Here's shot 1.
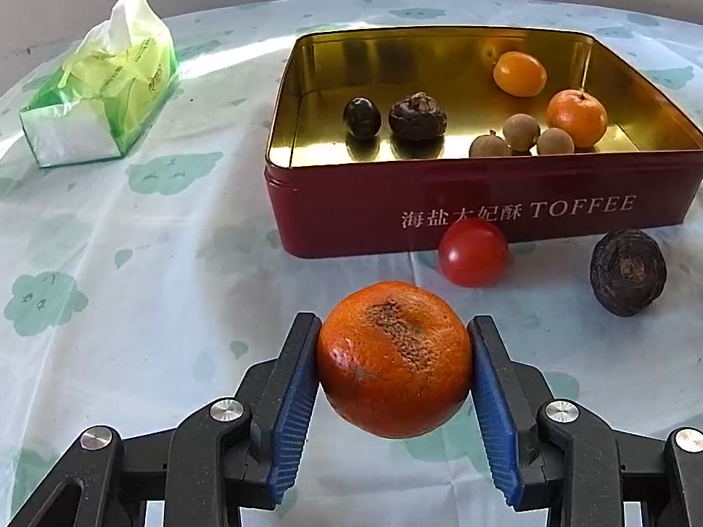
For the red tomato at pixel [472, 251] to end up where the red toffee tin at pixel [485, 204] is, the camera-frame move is 0.3in to the right, 0.8in up and 0.6in forward.
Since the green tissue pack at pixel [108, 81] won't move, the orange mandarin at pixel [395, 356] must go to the left in the image to meet it.
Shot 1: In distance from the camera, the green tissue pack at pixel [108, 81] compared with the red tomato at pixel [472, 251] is farther.
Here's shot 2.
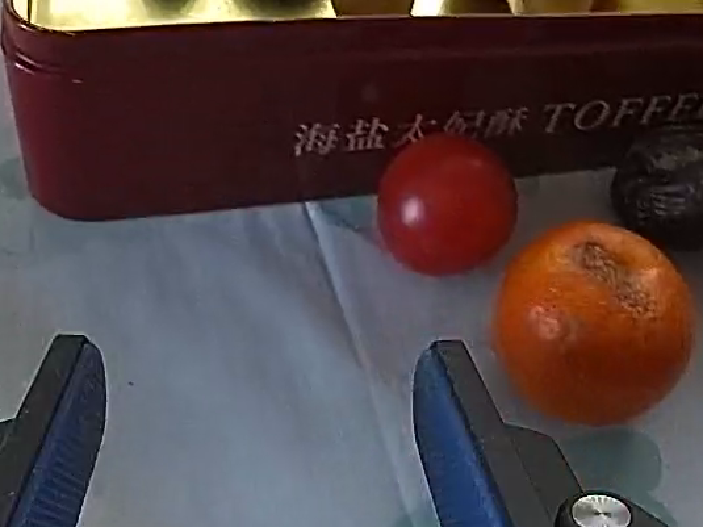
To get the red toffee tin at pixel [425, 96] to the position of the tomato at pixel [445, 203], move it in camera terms 0.1in to the right, 0.9in down and 0.4in back.
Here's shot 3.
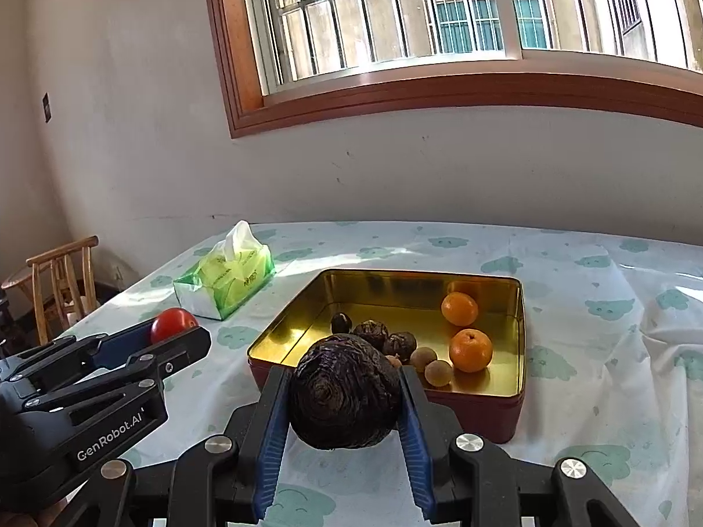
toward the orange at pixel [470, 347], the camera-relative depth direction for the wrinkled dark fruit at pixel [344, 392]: farther
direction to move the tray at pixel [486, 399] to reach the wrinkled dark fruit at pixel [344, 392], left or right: left
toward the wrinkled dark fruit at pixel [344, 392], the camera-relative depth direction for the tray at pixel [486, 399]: closer
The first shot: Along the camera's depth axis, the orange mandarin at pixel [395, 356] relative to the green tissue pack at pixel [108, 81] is closer.
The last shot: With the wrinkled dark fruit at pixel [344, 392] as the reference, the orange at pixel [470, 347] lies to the right in the picture.
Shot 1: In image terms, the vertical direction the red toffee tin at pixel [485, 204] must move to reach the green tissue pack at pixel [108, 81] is up.
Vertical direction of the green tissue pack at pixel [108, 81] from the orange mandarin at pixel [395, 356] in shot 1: up
